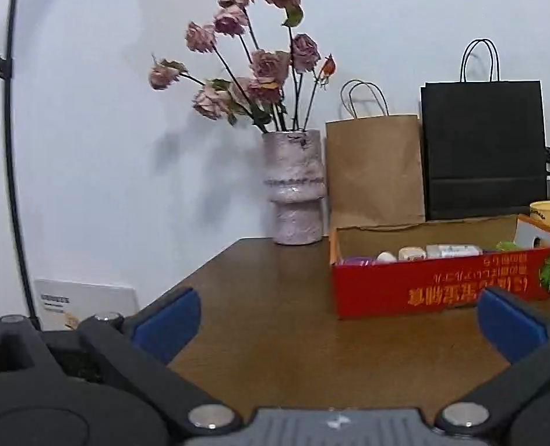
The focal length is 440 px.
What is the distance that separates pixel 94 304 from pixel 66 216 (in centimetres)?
26.9

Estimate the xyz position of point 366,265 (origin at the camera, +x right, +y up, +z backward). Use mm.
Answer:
(103, -49, -483)

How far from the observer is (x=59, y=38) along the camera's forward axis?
43.06 inches

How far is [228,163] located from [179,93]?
216 millimetres

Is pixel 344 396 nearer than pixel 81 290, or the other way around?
pixel 344 396

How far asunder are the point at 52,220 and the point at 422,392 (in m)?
1.184

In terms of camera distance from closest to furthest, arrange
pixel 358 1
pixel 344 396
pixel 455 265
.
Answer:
1. pixel 344 396
2. pixel 455 265
3. pixel 358 1

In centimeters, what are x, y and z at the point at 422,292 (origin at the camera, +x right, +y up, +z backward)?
(16.8, -8.3, -48.0)

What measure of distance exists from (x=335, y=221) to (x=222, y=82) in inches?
14.89

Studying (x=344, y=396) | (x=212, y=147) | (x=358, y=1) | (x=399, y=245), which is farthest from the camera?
(x=212, y=147)

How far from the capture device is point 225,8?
2.384 ft

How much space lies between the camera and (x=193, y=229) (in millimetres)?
1083

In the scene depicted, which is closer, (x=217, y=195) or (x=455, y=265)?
(x=455, y=265)

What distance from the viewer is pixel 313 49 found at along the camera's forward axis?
756 mm

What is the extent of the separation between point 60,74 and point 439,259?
1139 mm

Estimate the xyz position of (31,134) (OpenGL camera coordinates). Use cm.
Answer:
(-76.0, 24.8, -116.9)

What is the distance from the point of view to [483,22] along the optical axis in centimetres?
81.8

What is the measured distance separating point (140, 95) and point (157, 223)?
0.331 metres

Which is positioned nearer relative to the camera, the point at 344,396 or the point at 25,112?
the point at 344,396

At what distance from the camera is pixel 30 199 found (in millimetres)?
1208

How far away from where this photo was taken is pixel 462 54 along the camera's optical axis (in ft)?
2.775

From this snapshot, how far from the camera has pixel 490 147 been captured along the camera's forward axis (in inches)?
30.38

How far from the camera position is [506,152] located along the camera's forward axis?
2.505 ft
